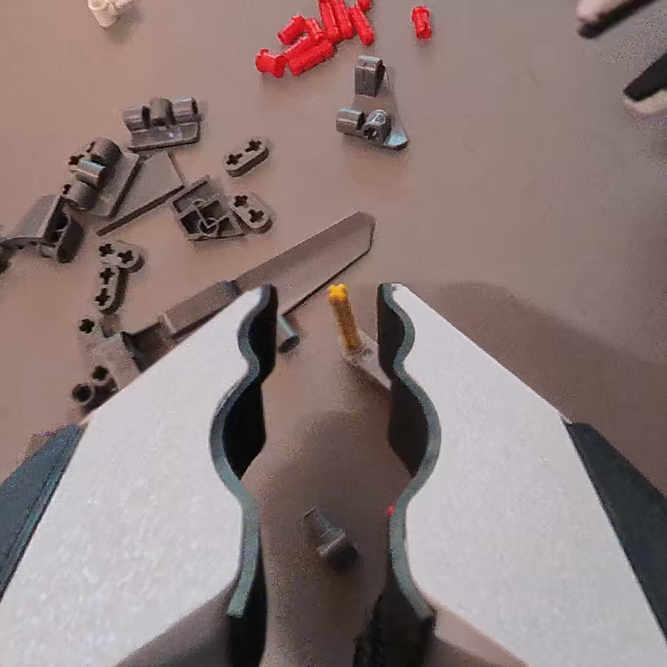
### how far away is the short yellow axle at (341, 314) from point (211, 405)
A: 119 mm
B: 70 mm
B

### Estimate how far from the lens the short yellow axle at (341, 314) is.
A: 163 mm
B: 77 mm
A

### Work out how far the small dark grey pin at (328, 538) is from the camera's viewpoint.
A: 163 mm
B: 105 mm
A

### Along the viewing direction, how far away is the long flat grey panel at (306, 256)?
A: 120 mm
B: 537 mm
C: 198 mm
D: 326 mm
C

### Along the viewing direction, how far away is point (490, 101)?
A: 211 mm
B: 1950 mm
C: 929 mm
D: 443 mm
A

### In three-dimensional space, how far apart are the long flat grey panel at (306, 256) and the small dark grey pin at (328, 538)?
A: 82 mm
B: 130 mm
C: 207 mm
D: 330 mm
A

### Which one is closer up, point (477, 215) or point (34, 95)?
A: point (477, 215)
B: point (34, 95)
A

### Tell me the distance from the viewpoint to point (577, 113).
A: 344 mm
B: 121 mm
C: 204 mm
C

